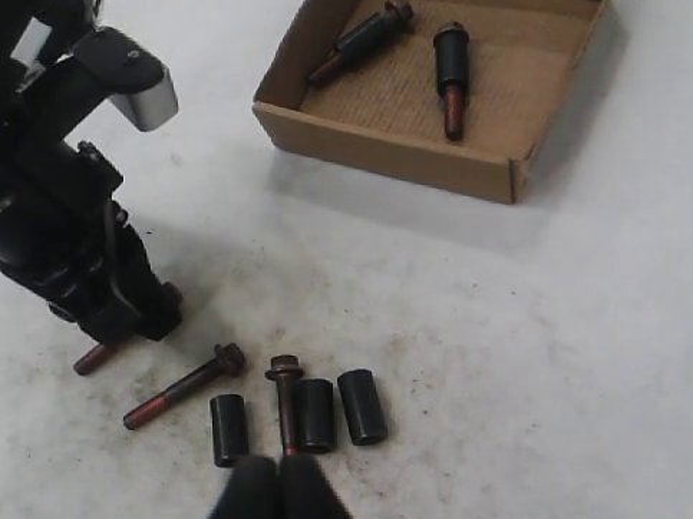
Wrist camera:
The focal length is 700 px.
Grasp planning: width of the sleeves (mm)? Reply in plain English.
The true width of the sleeves is 17 millimetres.

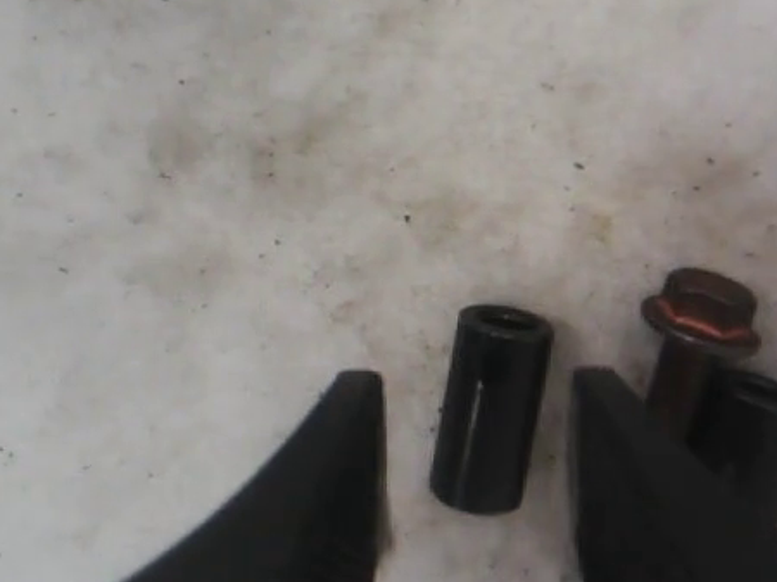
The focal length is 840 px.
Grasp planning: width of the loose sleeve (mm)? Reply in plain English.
The true width of the loose sleeve is 17 millimetres.

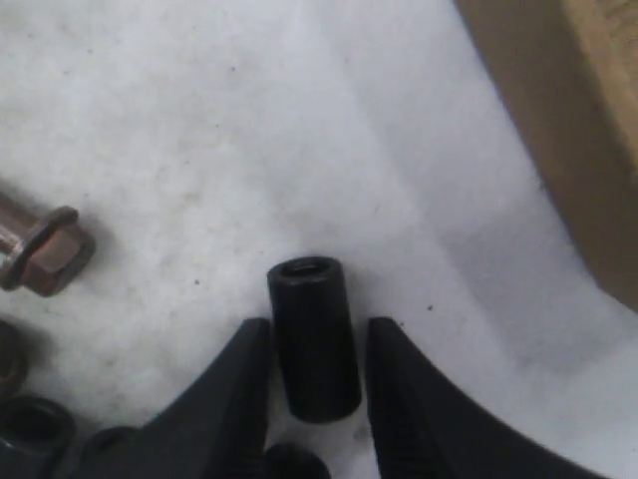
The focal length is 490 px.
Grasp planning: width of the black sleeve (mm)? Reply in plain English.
The true width of the black sleeve is 18 millimetres.

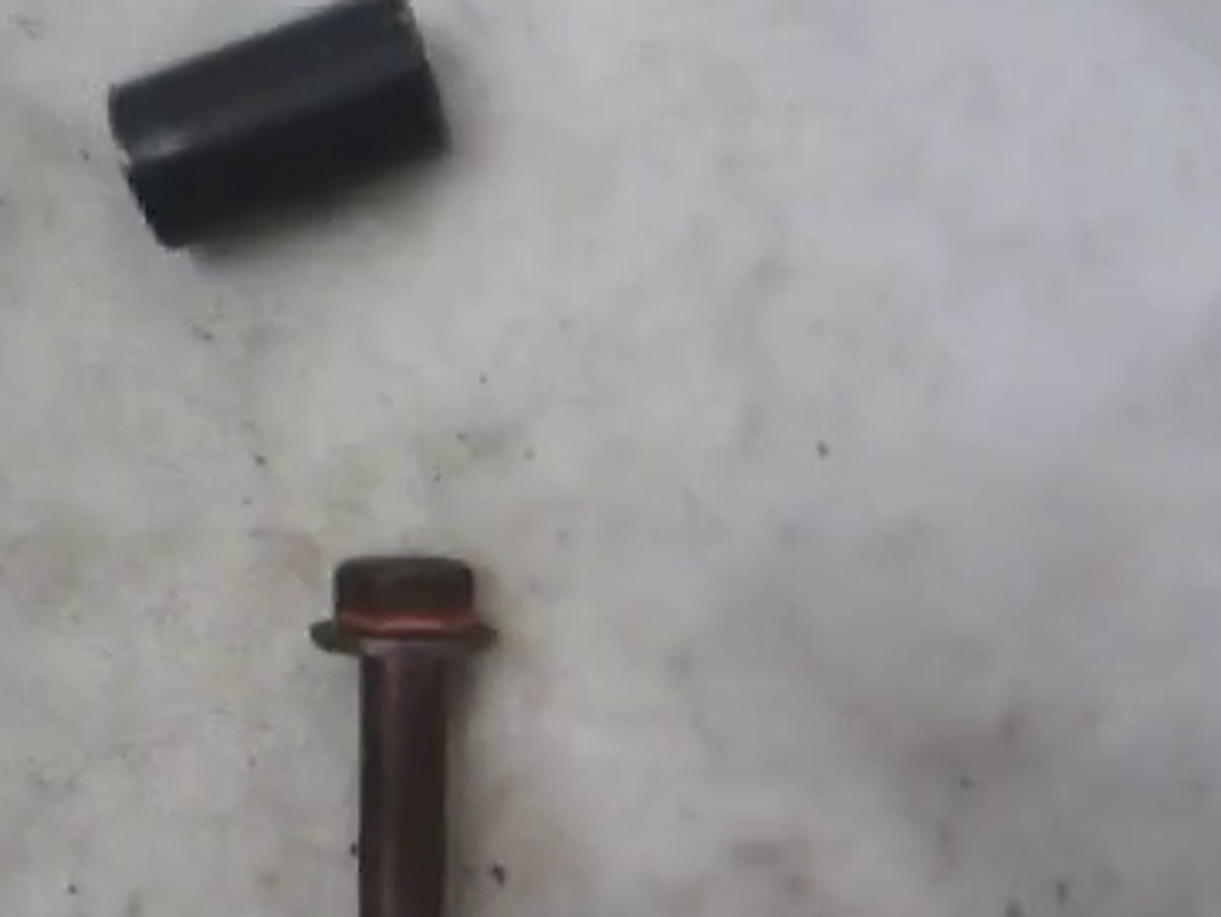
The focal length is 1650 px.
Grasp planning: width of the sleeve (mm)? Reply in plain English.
The true width of the sleeve is 18 millimetres.

